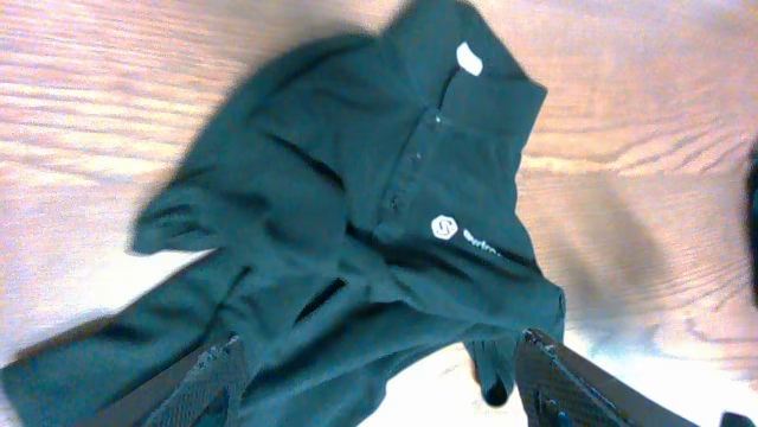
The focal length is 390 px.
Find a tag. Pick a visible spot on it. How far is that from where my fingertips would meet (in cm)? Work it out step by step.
Where the fingertips would meet: pixel (378, 350), depth ≈ 9.5 cm
Tag: pixel (469, 61), depth ≈ 38.0 cm
Forward = object depth - fingertip depth = 38.0 - 9.5 = 28.5 cm
Right of the fingertips ≈ 8.7 cm
Down from the fingertips ≈ -18.5 cm
Straight-line distance = √(forward² + right² + down²) = √(28.5² + 8.7² + (-18.5)²) = 35.1 cm
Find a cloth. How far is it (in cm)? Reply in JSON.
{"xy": [340, 187], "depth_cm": 31.4}
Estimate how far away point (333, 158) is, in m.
0.33
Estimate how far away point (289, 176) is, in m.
0.30
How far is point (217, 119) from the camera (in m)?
0.31
